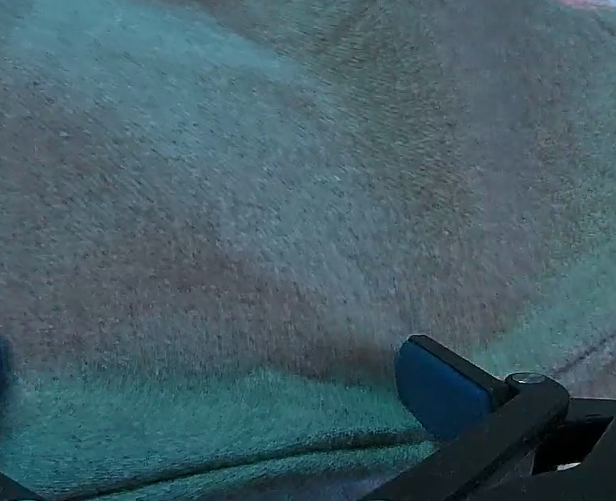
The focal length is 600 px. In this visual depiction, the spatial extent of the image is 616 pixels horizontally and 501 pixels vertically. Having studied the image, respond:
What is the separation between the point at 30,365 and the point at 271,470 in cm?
6.0

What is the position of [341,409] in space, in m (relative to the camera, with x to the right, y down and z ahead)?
(0.009, 0.038, 0.140)

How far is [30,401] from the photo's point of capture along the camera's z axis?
0.398 ft

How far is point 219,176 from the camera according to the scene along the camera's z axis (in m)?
0.174

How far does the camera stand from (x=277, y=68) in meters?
0.207

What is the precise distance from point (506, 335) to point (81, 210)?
0.124 m

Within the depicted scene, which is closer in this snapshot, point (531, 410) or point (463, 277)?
point (531, 410)

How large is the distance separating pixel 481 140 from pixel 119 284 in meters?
0.138

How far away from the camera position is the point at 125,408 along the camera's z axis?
127mm

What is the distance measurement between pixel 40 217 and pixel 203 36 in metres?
0.098

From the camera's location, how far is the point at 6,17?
7.35 inches

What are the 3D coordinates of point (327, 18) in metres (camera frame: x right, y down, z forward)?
(0.010, -0.093, 0.232)

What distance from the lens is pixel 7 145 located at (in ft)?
0.528

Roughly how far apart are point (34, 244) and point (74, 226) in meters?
0.012

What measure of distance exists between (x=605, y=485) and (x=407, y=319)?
0.094 metres

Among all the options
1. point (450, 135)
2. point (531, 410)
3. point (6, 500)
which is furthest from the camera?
point (450, 135)

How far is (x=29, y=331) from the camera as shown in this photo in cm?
13.1

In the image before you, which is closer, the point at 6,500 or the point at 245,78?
the point at 6,500

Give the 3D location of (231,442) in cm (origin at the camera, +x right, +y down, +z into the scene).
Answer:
(-1.6, 4.3, 12.7)

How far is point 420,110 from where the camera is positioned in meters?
0.213

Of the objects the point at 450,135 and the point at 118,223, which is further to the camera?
the point at 450,135

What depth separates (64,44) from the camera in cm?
18.8

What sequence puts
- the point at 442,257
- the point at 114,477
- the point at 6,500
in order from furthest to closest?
the point at 442,257 → the point at 114,477 → the point at 6,500
